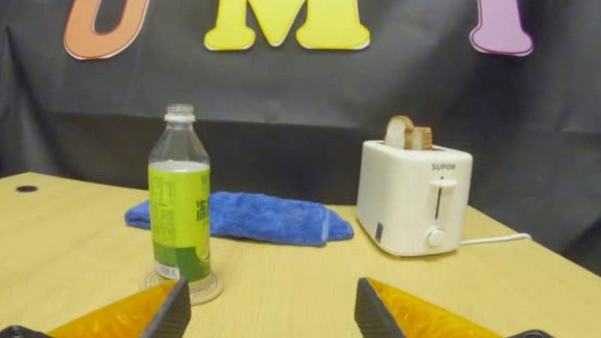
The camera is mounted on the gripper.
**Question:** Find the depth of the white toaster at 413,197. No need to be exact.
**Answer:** 0.42 m

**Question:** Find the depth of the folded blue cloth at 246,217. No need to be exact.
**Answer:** 0.50 m

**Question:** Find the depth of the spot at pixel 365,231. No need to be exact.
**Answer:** 0.55 m

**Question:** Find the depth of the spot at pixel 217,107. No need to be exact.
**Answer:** 0.68 m

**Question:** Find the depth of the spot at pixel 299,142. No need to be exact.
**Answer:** 0.66 m

